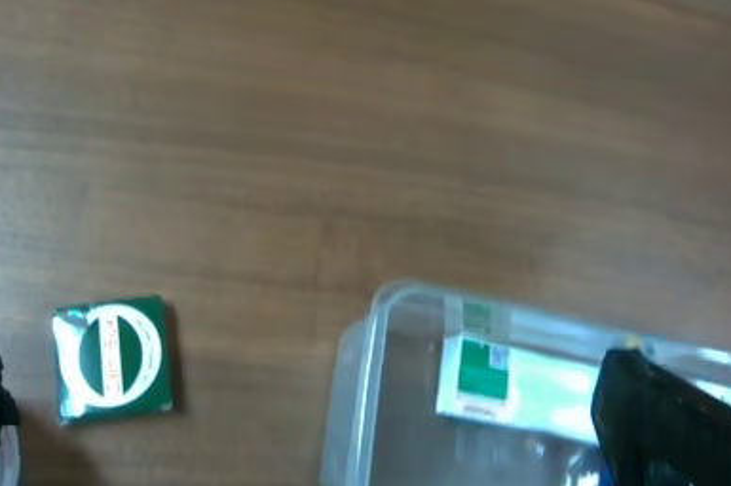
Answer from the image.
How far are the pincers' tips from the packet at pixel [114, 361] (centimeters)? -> 28.8 centimeters
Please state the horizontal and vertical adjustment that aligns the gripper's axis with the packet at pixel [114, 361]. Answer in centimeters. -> 10.7 centimeters left, 18.5 centimeters down
